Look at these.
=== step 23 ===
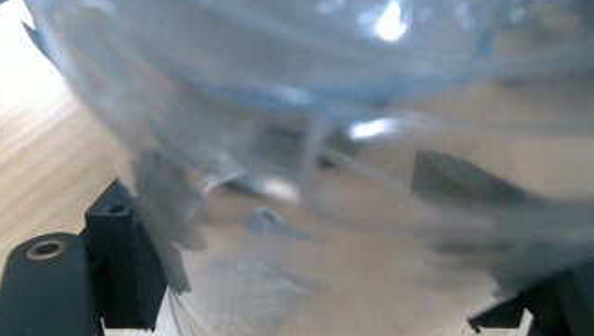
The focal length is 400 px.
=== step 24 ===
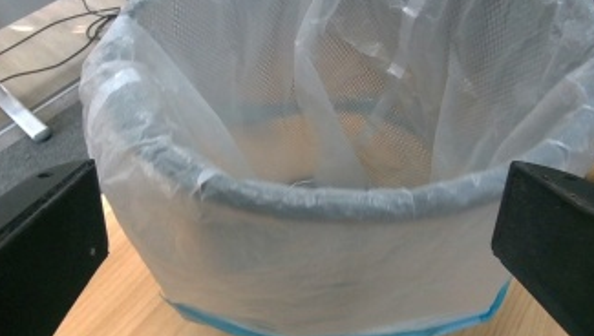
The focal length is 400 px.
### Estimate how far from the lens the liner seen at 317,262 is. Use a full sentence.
The range from the camera to the liner seen at 317,262 is 15.0 cm.

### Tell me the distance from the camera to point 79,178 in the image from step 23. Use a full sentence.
Point 79,178 in the image from step 23 appears at a camera distance of 27.8 cm.

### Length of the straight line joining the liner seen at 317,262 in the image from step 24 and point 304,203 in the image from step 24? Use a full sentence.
The liner seen at 317,262 in the image from step 24 and point 304,203 in the image from step 24 sit about 3.3 cm from each other.

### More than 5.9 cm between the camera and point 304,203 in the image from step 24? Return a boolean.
true

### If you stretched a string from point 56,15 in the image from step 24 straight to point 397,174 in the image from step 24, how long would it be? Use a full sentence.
The Euclidean distance from point 56,15 in the image from step 24 to point 397,174 in the image from step 24 measures 226.2 cm.

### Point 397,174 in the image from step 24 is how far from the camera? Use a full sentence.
Point 397,174 in the image from step 24 lies at roughly 39.6 cm from the camera.

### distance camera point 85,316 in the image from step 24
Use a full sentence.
The z-distance from the camera to point 85,316 in the image from step 24 is 37.8 cm.

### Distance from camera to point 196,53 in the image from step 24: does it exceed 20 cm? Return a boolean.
true

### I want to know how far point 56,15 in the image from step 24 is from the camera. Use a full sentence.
Point 56,15 in the image from step 24 appears at a camera distance of 201.3 cm.

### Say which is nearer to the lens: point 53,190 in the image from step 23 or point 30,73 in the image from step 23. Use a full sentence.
Measured from the camera, the closer of point 53,190 in the image from step 23 and point 30,73 in the image from step 23 is point 53,190 in the image from step 23.

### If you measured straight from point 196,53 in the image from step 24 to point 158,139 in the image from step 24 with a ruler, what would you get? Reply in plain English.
Straight-line distance, point 196,53 in the image from step 24 to point 158,139 in the image from step 24: 13.9 cm.

